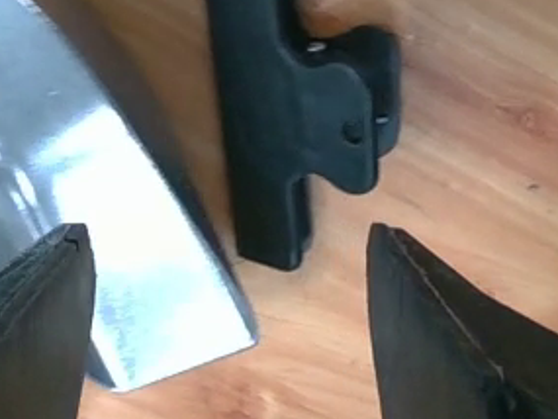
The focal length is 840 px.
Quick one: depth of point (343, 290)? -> 9.7 inches.
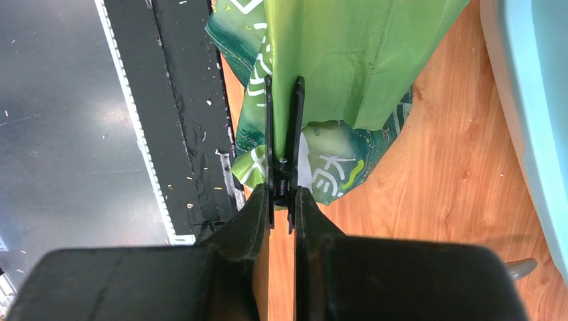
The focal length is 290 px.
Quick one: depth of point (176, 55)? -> 12.5 inches.
